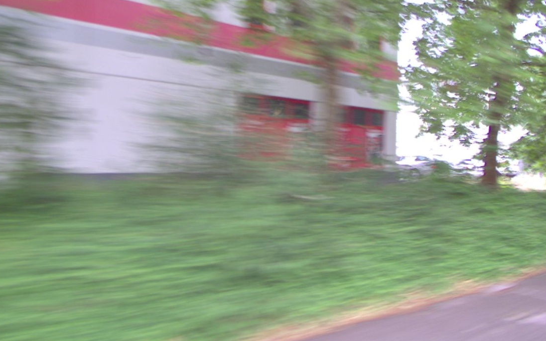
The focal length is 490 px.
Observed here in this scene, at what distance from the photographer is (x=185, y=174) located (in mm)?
5618

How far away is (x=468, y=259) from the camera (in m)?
7.44

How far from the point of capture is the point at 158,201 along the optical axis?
544cm

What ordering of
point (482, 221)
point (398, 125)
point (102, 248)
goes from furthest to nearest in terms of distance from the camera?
point (398, 125), point (482, 221), point (102, 248)

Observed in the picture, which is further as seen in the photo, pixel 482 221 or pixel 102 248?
pixel 482 221

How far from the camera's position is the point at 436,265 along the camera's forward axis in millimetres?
6539

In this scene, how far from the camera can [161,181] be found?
6.89 meters

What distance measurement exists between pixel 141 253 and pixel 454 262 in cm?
478

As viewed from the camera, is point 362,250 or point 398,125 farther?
point 398,125

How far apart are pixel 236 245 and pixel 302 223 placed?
131 cm

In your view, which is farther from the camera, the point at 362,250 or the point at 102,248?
the point at 362,250

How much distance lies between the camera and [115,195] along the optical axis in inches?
231

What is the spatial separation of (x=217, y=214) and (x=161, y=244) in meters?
0.57

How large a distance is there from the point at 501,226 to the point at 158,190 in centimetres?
633

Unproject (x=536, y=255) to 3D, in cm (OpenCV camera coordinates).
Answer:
(446, 140, 844)

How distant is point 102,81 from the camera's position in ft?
42.6

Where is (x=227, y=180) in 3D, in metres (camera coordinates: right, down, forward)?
(-0.55, 0.11, 5.93)

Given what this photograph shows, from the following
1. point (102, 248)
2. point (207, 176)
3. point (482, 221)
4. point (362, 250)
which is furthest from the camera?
point (482, 221)

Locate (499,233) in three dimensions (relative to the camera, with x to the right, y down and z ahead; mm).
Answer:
(3797, 1018, 8335)

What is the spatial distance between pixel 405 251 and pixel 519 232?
10.6ft

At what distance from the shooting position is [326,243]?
18.0 ft

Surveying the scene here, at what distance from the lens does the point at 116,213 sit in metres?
5.10

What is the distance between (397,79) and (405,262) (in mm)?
2270
